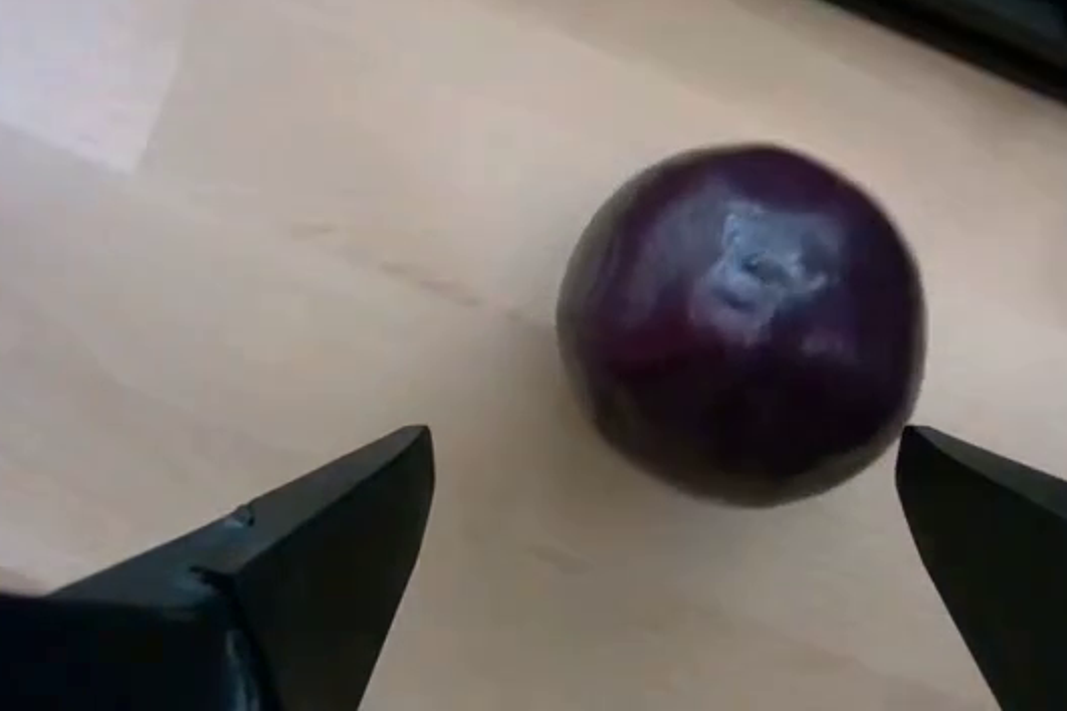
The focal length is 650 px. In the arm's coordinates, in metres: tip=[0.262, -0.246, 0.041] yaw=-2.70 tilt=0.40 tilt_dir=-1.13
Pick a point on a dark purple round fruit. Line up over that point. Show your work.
Dark purple round fruit: pixel (740, 316)
Going straight down, the gripper lands at: (672, 459)
Gap right in the image ≈ 0.010 m
Gap up in the image ≈ 0.024 m
Image right, in the arm's axes = (cos(yaw), sin(yaw)) = (cos(-2.70), sin(-2.70)) = (-0.904, -0.427)
Image up, in the arm's axes = (-sin(yaw), cos(yaw)) = (0.427, -0.904)
Move = gap right × image right + gap up × image up = 0.010 × (-0.904, -0.427) + 0.024 × (0.427, -0.904) = (0.001, -0.026) m
Goal = tip + move = (0.262, -0.246) + (0.001, -0.026) = (0.263, -0.272) m
Distance to move = √(0.001² + (-0.026)²) = 0.026 m
Lined up already (within 0.02 m)? 0.026 ≥ 0.02, so no
